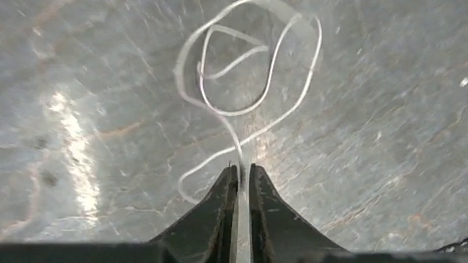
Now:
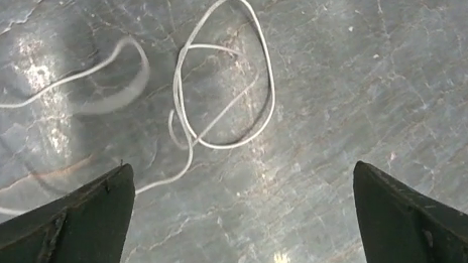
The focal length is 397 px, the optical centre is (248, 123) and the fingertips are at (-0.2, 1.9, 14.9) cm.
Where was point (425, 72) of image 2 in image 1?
[401, 65]
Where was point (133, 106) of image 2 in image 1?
[174, 83]
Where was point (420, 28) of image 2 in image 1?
[393, 31]
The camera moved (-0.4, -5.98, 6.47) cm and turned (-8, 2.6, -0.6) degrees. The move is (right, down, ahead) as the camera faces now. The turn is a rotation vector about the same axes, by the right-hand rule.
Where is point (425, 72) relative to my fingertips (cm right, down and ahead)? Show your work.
Same point in image 1: (401, 65)
Lens distortion: small
With the camera's turn undone = (401, 65) rotated by (8, -2.6, 0.6) degrees = (386, 10)
Shift in y = 10 − 72 = -62 px
Pixels from centre = 10 − 123 = -113 px
Depth = (focal length × move down − pixels from centre × move ahead) ÷ shift = (397 × (-5.98) − (-113) × 6.47) ÷ (-62) = (-2374.06 − (-731.11)) ÷ (-62) = -1642.95 ÷ (-62) = 26.5 cm
Right of the camera = (x − centre x) × depth ÷ focal length = (425 − 248) × 26.5 ÷ 397 = 11.8 cm
Down from the camera = (y − centre y) × depth ÷ focal length = (72 − 123) × 26.5 ÷ 397 = -3.4 cm
From the fingertips = (right, down, depth) − fingertips = (11.8, -3.4, 26.5) − (-0.2, 1.9, 14.9) = (12.0, -5.3, 11.6) cm
Between the fingers? no
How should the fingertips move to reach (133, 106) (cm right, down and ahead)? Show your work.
Same point in image 1: (174, 83)
Lens distortion: small
With the camera's turn undone = (174, 83) rotated by (8, -2.6, 0.6) degrees = (154, 24)
Shift in y = 24 − 106 = -82 px
Pixels from centre = 24 − 123 = -99 px
Depth = (focal length × move down − pixels from centre × move ahead) ÷ shift = (397 × (-5.98) − (-99) × 6.47) ÷ (-82) = (-2374.06 − (-640.53)) ÷ (-82) = -1733.53 ÷ (-82) = 21.1 cm
Right of the camera = (x − centre x) × depth ÷ focal length = (133 − 248) × 21.1 ÷ 397 = -6.1 cm
Down from the camera = (y − centre y) × depth ÷ focal length = (106 − 123) × 21.1 ÷ 397 = -0.9 cm
From the fingertips = (right, down, depth) − fingertips = (-6.1, -0.9, 21.1) − (-0.2, 1.9, 14.9) = (-5.9, -2.8, 6.2) cm
Between the fingers? no
